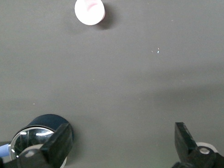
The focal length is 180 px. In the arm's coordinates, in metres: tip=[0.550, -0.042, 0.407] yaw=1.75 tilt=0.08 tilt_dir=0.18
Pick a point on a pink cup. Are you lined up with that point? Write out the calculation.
Pink cup: pixel (89, 9)
Where the gripper would land: (131, 65)
Offset right in the picture ≈ -0.109 m
Offset up in the picture ≈ 0.166 m
Picture right, in the arm's axes = (cos(yaw), sin(yaw)) = (cos(1.75), sin(1.75)) = (-0.178, 0.984)
Picture up, in the arm's axes = (-sin(yaw), cos(yaw)) = (-0.984, -0.178)
Move = offset right × picture right + offset up × picture up = -0.109 × (-0.178, 0.984) + 0.166 × (-0.984, -0.178) = (-0.144, -0.137) m
Target = tip + move = (0.550, -0.042) + (-0.144, -0.137) = (0.406, -0.179) m
Length of the move = √((-0.144)² + (-0.137)²) = 0.199 m
Lined up (within 0.02 m)? 0.199 ≥ 0.02, so no
